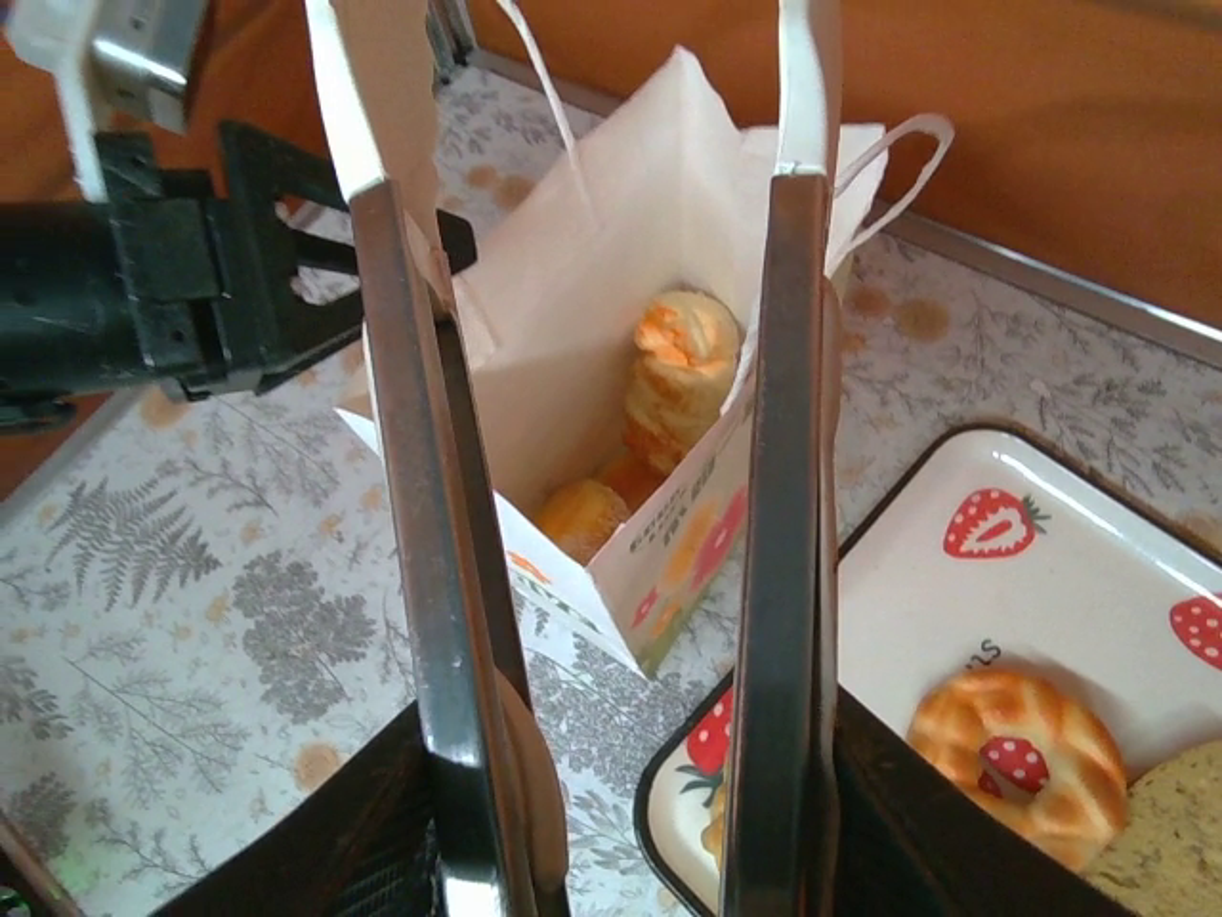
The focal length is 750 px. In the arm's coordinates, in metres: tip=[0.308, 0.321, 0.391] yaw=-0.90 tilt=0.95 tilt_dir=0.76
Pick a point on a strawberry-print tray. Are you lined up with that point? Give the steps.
Strawberry-print tray: at (995, 558)
Going straight down, the gripper lands at: (706, 815)
Error right in the image ≈ 0.191 m
Error up in the image ≈ 0.144 m
Image right, in the arm's axes = (cos(yaw), sin(yaw)) = (cos(-0.90), sin(-0.90)) = (0.622, -0.783)
Image up, in the arm's axes = (-sin(yaw), cos(yaw)) = (0.783, 0.622)
Move = error right × image right + error up × image up = 0.191 × (0.622, -0.783) + 0.144 × (0.783, 0.622) = (0.232, -0.060) m
New position = tip + move = (0.308, 0.321) + (0.232, -0.060) = (0.540, 0.261) m
Distance to move = √(0.232² + (-0.060)²) = 0.240 m
Lined up (within 0.02 m)? 0.240 ≥ 0.02, so no
